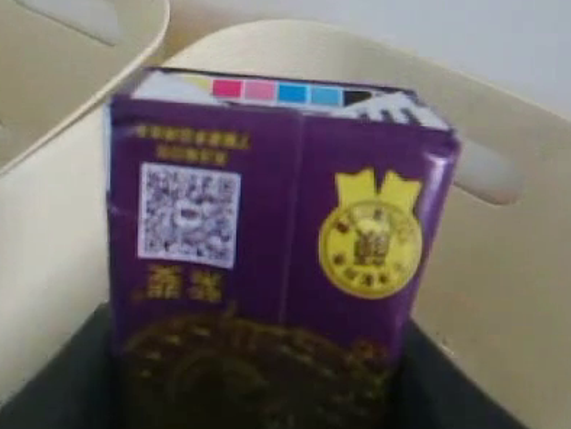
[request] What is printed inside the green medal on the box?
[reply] The medal is yellow, with dark characters inside.
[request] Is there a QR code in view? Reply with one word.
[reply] Yes
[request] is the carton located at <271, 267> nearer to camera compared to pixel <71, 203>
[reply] Yes
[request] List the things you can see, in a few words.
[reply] A printed carton, cream bins with handle slots, dark gripper parts
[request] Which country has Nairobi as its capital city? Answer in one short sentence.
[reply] Nairobi is the capital of Kenya.
